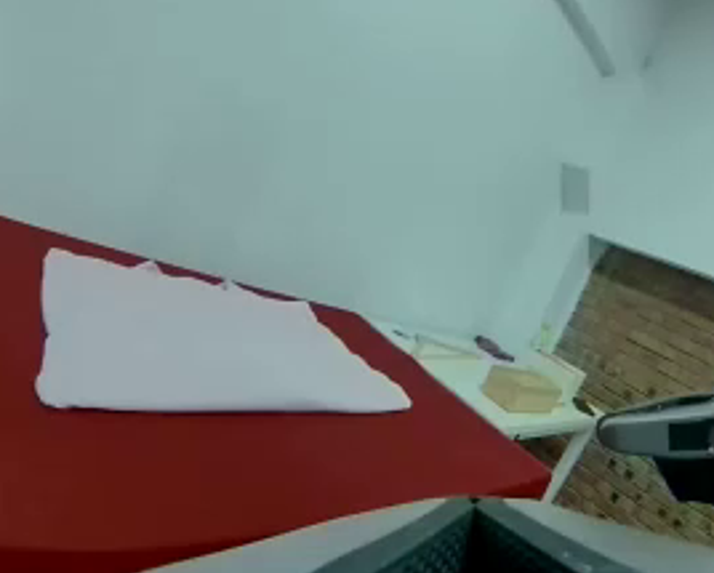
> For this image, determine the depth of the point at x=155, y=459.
38.2 cm
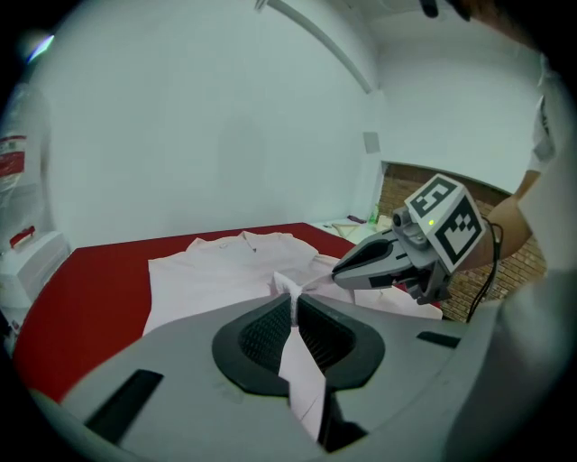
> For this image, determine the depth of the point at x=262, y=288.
27.6 cm
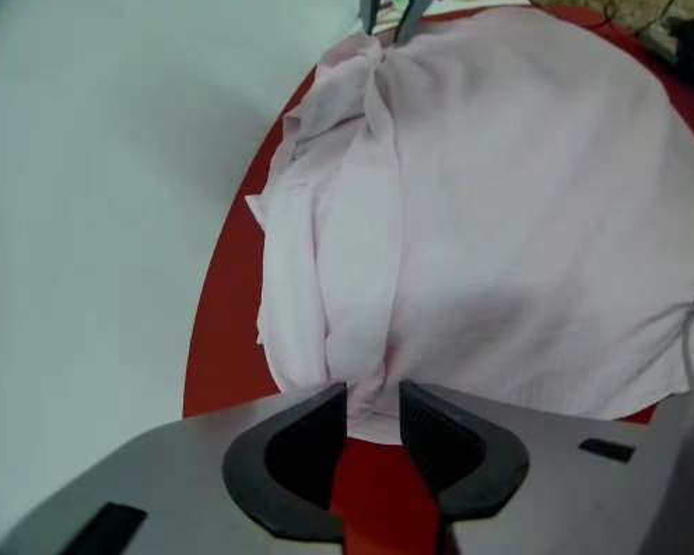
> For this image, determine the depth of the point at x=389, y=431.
11.3 cm
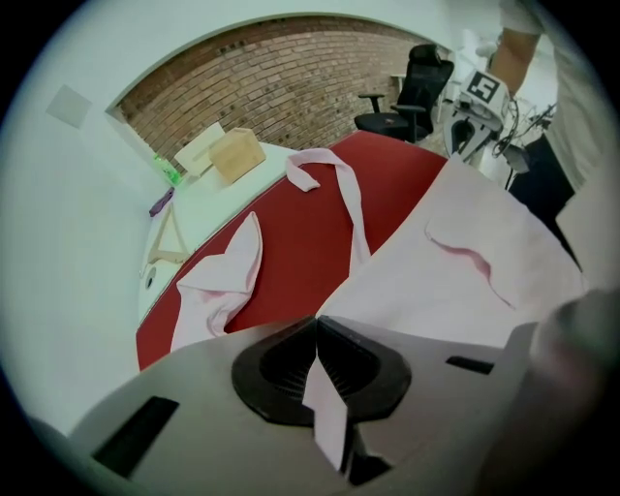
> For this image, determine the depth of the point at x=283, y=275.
17.0 cm
